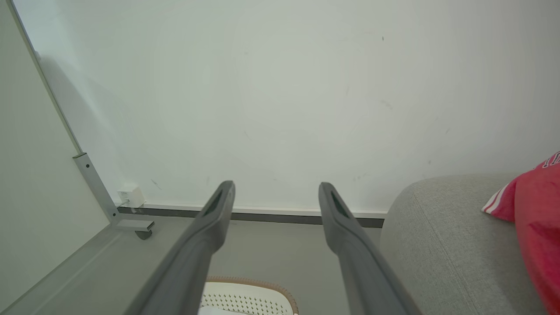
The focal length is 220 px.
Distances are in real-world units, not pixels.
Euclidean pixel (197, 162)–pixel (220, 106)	24.5 centimeters
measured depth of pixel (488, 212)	28.1 centimeters
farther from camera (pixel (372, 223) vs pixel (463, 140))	Pixel (372, 223)
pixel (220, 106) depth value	68.6 centimeters
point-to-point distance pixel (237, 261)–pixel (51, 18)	104.8 centimeters
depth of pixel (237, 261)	71.6 centimeters
